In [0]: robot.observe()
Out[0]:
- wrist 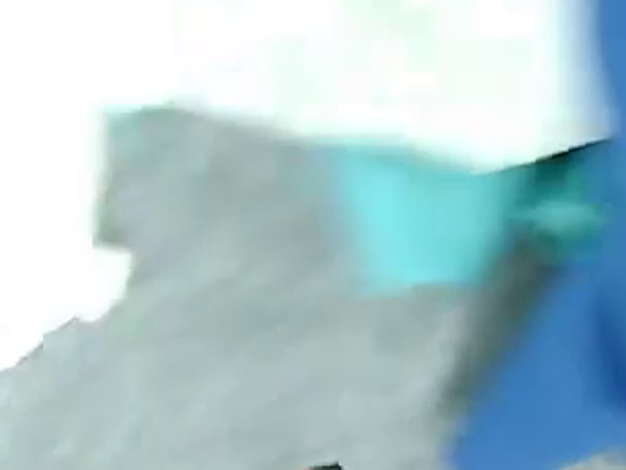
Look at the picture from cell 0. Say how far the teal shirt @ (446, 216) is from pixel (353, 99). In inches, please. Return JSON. {"result_in": 1.4}
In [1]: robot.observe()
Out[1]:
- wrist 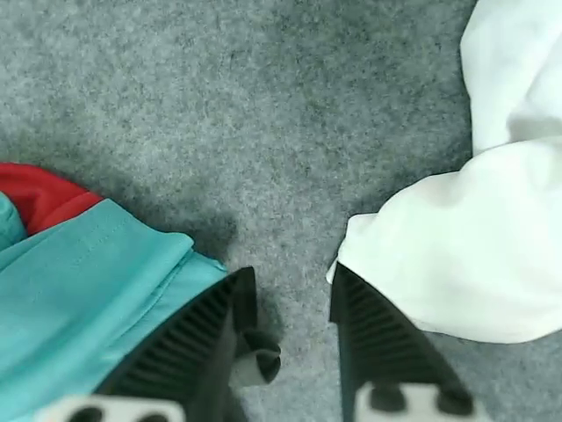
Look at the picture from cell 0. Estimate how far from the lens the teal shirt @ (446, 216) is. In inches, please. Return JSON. {"result_in": 8.5}
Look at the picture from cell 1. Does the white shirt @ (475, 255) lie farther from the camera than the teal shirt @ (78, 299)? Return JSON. {"result": true}
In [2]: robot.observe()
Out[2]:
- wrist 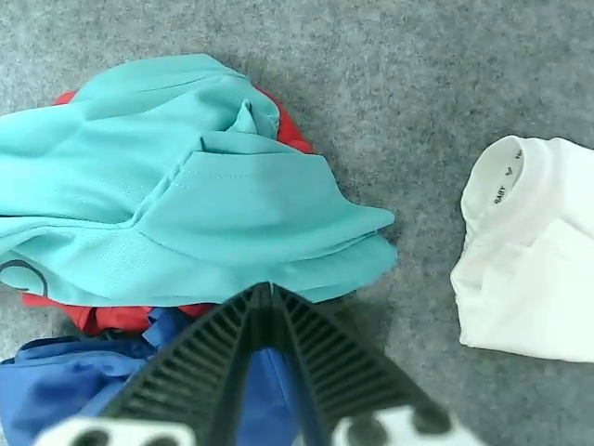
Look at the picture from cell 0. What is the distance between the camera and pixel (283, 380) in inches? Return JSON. {"result_in": 9.2}
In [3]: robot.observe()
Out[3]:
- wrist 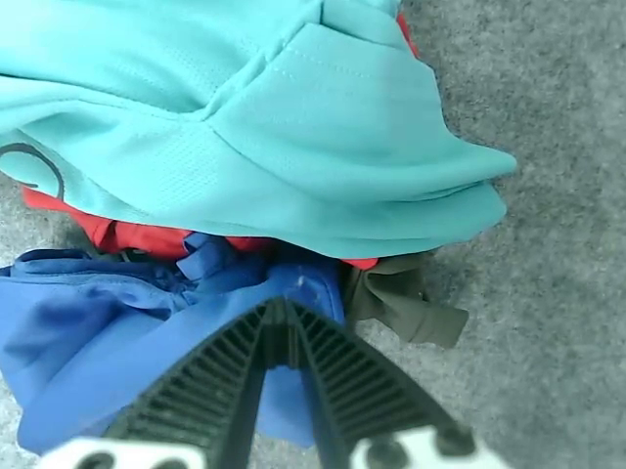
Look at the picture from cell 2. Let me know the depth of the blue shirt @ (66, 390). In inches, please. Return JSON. {"result_in": 9.4}
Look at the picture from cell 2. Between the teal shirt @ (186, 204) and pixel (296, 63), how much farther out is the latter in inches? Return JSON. {"result_in": 3.9}
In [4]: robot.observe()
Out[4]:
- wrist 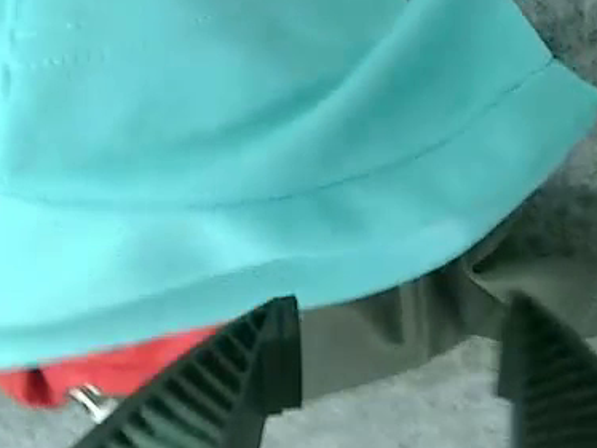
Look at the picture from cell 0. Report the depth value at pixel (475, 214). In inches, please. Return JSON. {"result_in": 8.4}
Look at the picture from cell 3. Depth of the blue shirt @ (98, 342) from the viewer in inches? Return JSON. {"result_in": 7.6}
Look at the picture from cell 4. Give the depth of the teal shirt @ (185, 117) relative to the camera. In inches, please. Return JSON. {"result_in": 6.2}
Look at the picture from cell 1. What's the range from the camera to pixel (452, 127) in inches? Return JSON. {"result_in": 8.4}
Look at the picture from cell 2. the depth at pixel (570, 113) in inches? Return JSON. {"result_in": 10.5}
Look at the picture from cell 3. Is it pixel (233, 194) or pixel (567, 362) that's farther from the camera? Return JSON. {"result": "pixel (567, 362)"}
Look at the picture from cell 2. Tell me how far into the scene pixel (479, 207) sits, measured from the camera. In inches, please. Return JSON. {"result_in": 10.3}
